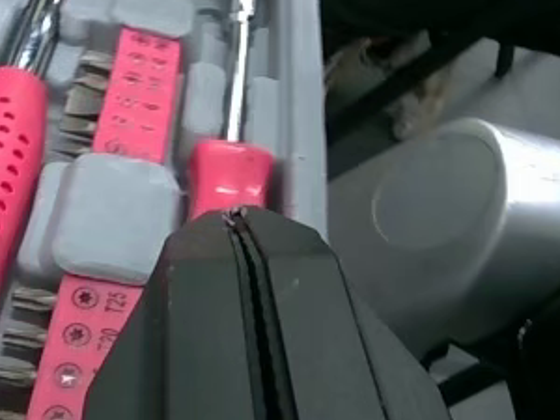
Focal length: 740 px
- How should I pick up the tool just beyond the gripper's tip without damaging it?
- Grip its handle gently and lift straight up
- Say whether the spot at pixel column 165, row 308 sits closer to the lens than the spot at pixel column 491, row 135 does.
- Yes.
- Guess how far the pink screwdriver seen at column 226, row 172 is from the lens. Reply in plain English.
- Relative to the camera, the pink screwdriver seen at column 226, row 172 sits at a depth of 15.6 centimetres.
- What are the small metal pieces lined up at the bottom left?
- Screwdriver bits
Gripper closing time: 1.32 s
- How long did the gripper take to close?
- 1.32 s
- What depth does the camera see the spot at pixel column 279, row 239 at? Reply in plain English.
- The distance between the lens and the spot at pixel column 279, row 239 is 8.0 centimetres.
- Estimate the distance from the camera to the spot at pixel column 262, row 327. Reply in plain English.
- In this image, the depth of the spot at pixel column 262, row 327 is roughly 6.8 centimetres.
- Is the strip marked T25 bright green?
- No, it's pink
